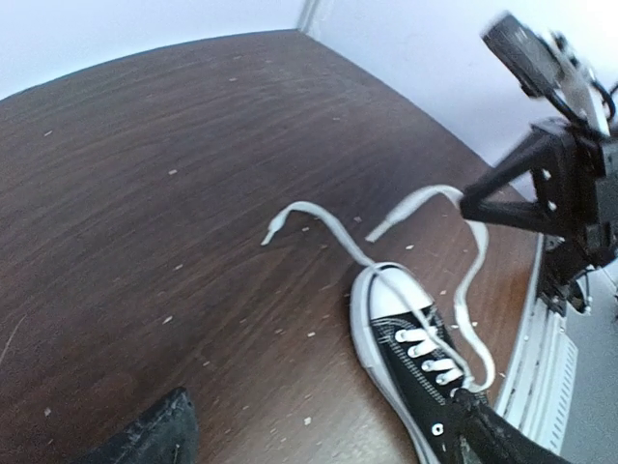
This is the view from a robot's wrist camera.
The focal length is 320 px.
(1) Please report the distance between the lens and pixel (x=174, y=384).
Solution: 20.2 centimetres
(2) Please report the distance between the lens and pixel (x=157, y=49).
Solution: 44.3 centimetres
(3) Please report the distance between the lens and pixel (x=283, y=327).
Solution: 25.8 centimetres
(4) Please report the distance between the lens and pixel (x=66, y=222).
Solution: 23.5 centimetres
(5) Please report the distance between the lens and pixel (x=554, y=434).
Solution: 27.0 centimetres
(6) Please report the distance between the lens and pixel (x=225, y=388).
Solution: 21.4 centimetres
